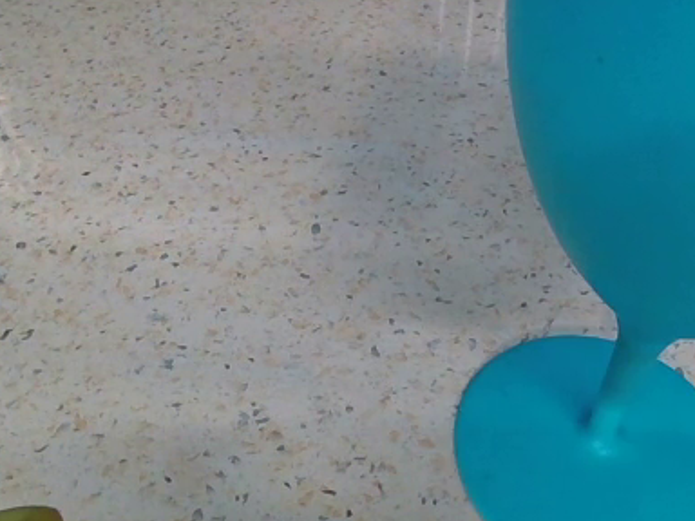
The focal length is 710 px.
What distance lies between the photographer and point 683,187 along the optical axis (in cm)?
8.1

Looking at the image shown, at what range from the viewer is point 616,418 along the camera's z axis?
0.167m

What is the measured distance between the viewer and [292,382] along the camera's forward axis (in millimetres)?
203

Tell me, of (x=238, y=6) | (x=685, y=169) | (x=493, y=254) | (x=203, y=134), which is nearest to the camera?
(x=685, y=169)

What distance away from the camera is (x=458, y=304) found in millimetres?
221

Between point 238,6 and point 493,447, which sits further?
point 238,6

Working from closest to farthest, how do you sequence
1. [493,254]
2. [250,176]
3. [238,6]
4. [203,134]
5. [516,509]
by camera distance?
[516,509], [493,254], [250,176], [203,134], [238,6]

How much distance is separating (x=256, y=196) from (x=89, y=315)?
7.2 centimetres

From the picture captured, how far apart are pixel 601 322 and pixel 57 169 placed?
0.207 metres

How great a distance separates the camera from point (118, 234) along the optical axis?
0.250 meters

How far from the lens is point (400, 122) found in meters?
0.293

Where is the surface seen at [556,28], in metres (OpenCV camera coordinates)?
(0.025, -0.028, 0.084)

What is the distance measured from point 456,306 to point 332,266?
0.044 metres

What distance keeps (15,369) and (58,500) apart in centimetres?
4.8

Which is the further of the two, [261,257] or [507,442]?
[261,257]

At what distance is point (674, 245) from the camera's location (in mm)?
88

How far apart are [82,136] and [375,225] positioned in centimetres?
12.9

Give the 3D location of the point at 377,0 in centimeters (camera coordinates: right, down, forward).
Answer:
(1.6, -13.4, 37.1)

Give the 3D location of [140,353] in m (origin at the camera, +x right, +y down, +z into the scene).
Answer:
(-0.061, 0.028, 0.213)

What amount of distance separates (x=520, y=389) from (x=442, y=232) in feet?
0.234

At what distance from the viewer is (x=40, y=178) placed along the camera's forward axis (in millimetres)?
274

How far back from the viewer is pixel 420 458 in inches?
7.21

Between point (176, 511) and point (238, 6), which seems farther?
point (238, 6)
